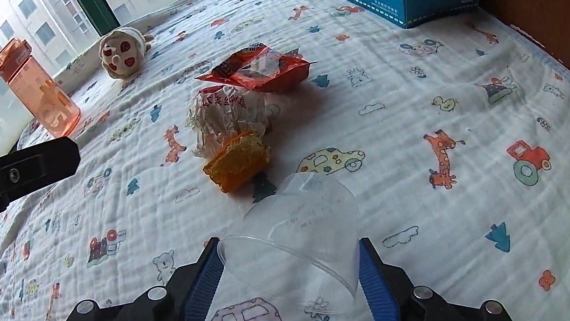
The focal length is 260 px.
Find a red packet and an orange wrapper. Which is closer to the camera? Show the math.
Red packet: at (258, 69), depth ~ 20.7 cm
Orange wrapper: at (237, 164), depth ~ 16.4 cm
Depths: 16.4 < 20.7
Answer: orange wrapper
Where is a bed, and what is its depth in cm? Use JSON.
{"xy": [415, 99], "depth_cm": 18.3}
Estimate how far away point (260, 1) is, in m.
0.387
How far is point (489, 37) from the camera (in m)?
0.205
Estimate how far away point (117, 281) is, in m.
0.164
